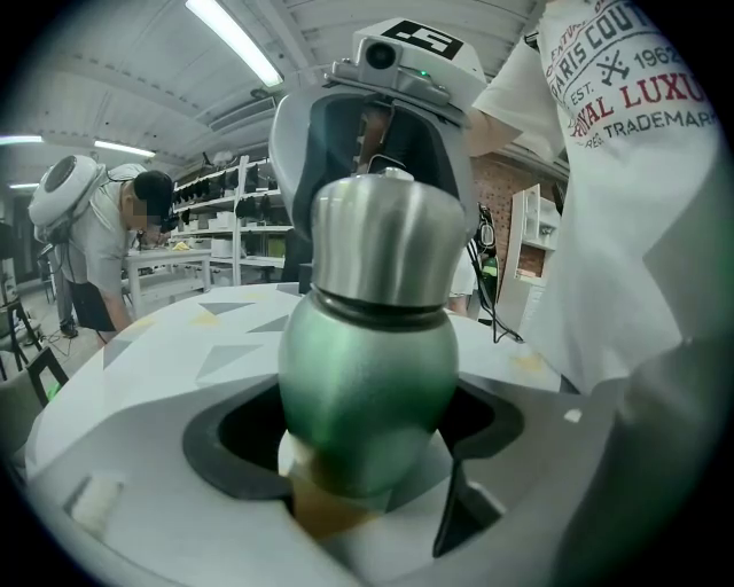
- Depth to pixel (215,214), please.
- Estimated at 207 cm.
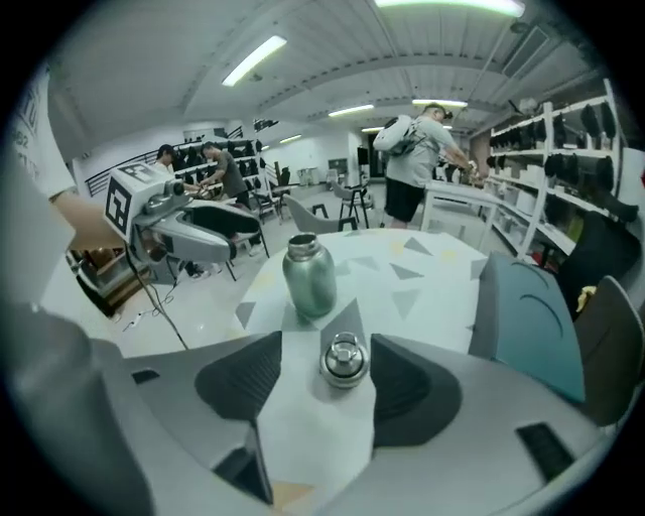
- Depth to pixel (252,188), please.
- Estimated at 307 cm.
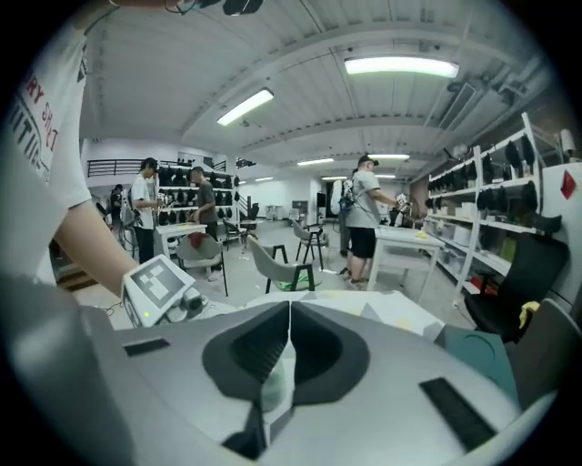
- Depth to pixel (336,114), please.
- Estimated at 217 cm.
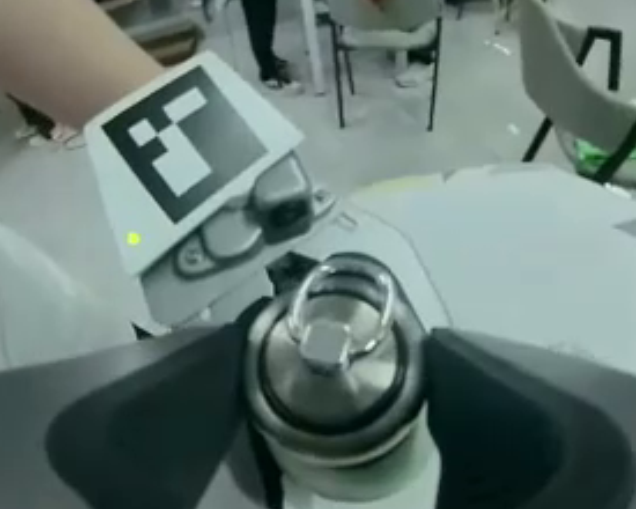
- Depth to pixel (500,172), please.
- Estimated at 31 cm.
